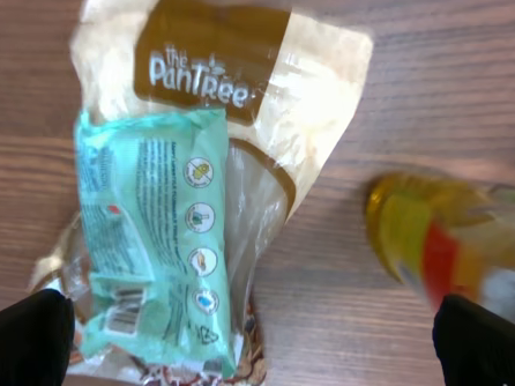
Question: Does the TCP fall short of the teal packet located at 151,156 after 0.19 m along its heading? (Y/N)
Answer: N.

Question: The teal packet located at 151,156, left or right of the fingertips, and how much (m)?
Answer: Left: 0.040 m.

Question: How far are the pincers' tips from the brown PanTree pouch located at 172,52 (m)?
Answer: About 0.132 m.

Question: Compute the up-down displacement of the teal packet located at 151,156 from the gripper's pointing axis in the gripper's own frame. (Unit: m)
Answer: Up: 0.009 m.

